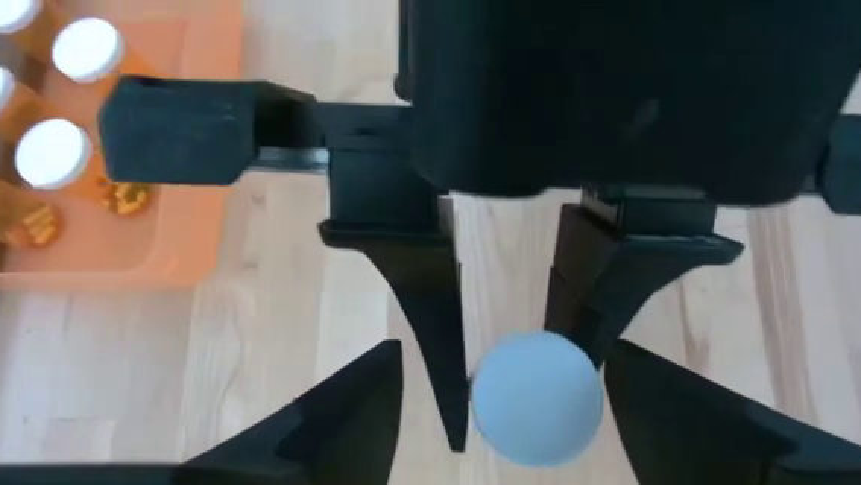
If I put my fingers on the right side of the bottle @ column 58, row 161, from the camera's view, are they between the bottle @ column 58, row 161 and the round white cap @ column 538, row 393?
yes

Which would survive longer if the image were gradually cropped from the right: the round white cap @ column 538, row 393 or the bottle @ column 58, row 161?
the bottle

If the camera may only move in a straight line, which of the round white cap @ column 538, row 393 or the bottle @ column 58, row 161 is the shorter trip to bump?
the round white cap

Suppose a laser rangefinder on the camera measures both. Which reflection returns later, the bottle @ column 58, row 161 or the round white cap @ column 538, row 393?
the bottle

